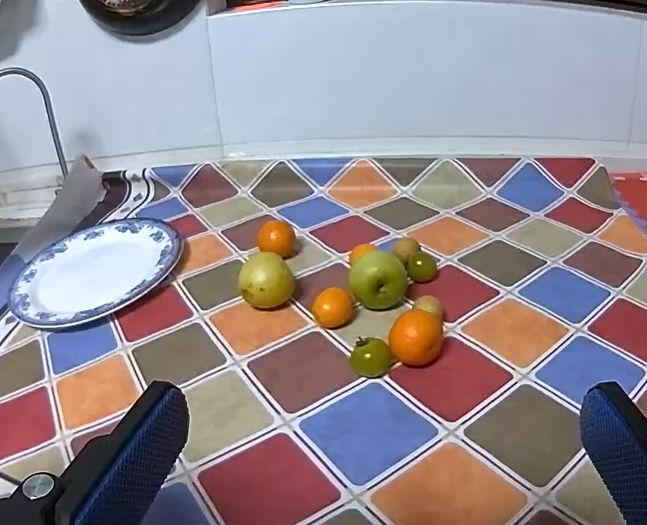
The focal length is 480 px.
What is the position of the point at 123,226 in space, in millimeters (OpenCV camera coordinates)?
(-258, -43, 578)

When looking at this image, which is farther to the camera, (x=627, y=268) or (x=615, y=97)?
(x=615, y=97)

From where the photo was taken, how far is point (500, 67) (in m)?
0.55

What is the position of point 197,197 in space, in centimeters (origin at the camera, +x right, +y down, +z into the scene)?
(-18.1, -9.1, 66.1)

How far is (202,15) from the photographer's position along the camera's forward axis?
564 millimetres

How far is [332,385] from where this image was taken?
0.34m

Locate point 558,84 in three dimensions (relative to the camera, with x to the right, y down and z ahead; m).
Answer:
(0.306, -0.236, 0.547)

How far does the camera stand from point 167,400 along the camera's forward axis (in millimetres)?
102

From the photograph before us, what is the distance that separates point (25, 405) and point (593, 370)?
1.495ft

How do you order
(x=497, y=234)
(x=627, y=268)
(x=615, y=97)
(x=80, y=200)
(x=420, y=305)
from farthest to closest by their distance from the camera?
(x=80, y=200) → (x=615, y=97) → (x=497, y=234) → (x=627, y=268) → (x=420, y=305)

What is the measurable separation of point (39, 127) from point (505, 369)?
76.8 cm

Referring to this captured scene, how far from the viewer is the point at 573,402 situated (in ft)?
0.96

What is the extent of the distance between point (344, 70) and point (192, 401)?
0.45 meters

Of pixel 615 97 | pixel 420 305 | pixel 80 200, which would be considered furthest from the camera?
pixel 80 200

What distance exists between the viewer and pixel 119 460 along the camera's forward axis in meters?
0.08

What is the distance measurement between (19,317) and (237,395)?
0.877ft

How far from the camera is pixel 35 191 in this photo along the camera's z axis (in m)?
0.73

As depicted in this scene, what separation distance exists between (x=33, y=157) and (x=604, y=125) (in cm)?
91.2

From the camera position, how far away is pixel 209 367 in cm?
36.6

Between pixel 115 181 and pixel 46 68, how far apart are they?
0.23 meters

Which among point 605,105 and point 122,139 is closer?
point 605,105

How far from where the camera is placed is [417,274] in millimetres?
430

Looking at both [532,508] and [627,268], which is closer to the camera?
[532,508]
